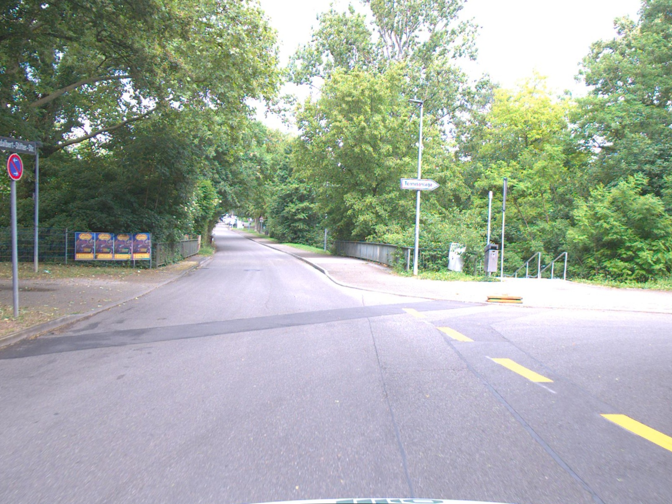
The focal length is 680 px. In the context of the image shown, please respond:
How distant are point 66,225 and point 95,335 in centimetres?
1741

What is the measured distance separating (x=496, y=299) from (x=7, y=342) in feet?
37.0

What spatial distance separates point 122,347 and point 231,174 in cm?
4791

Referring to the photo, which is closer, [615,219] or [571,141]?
[615,219]

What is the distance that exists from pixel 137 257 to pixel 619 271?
19.2m

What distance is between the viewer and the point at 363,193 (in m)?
40.7

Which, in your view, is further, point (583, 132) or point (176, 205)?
point (583, 132)

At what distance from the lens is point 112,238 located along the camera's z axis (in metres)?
26.7

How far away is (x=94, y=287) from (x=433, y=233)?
13.2m

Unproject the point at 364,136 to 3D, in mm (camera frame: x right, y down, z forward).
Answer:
(1627, -6304, 38843)

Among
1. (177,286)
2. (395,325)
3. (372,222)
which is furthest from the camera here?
(372,222)

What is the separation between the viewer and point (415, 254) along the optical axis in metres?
26.6

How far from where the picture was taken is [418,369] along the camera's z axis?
8.06m

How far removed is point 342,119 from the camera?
3896 centimetres

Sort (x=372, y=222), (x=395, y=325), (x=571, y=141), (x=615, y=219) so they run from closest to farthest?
(x=395, y=325)
(x=615, y=219)
(x=571, y=141)
(x=372, y=222)

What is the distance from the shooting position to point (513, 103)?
163ft

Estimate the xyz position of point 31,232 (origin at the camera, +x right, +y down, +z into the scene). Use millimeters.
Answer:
(-11472, -706, 25858)

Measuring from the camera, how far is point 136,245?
27156mm

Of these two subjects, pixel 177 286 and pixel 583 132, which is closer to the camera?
pixel 177 286

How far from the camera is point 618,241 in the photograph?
28318mm

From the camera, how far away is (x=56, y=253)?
2638 centimetres

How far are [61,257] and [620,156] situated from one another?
24487 mm

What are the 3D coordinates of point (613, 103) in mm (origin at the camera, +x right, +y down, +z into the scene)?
(13606, -6937, 32814)
